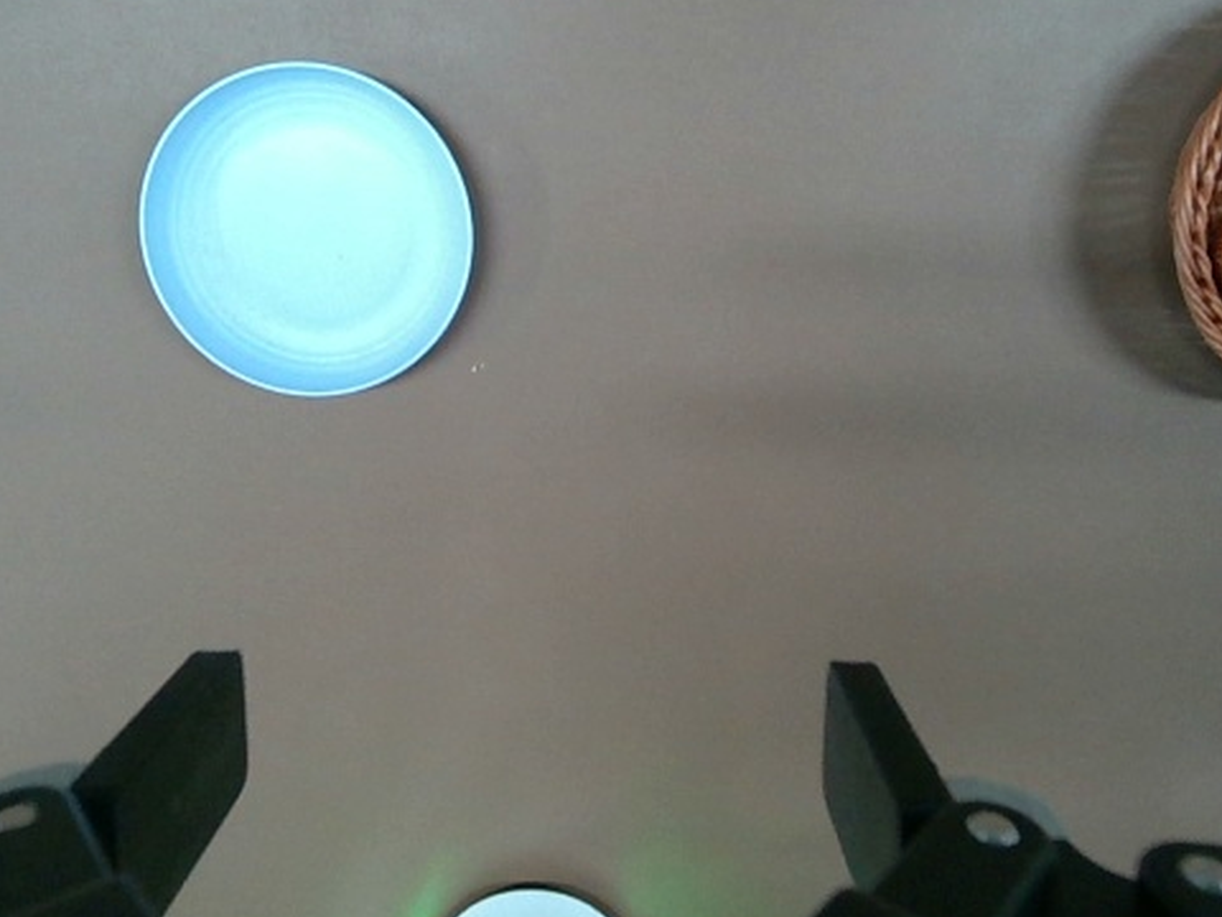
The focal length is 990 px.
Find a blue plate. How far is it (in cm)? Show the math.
Location: (304, 212)
Endpoints: (306, 62), (306, 396)
Apparent size = 396 - 62 = 334 px
Real size ≈ 20.0 cm
Distance from the camera = focal length · real size / apparent size = 990 · 20.0 / 334 = 59.3 cm
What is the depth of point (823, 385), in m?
0.632
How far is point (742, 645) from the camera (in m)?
0.672
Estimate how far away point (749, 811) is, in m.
0.701
